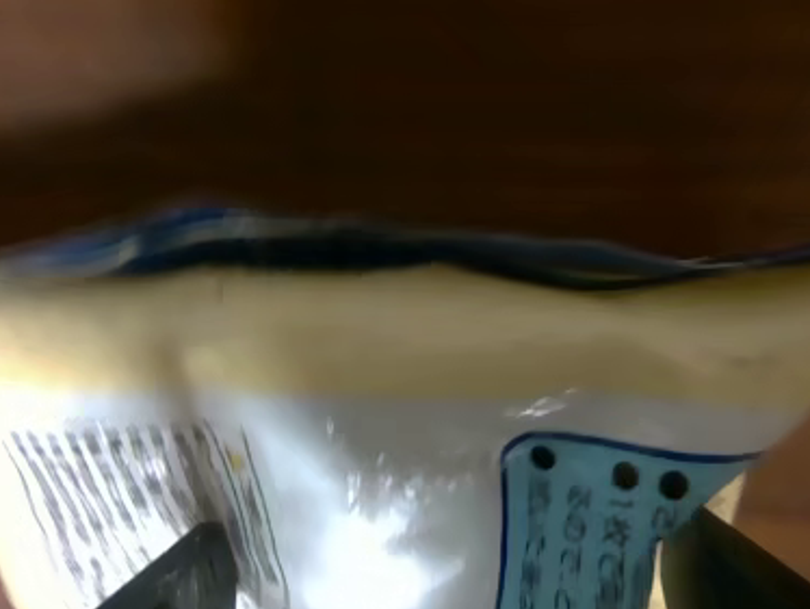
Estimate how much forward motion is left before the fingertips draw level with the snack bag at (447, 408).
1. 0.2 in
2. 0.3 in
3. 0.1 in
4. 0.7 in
4
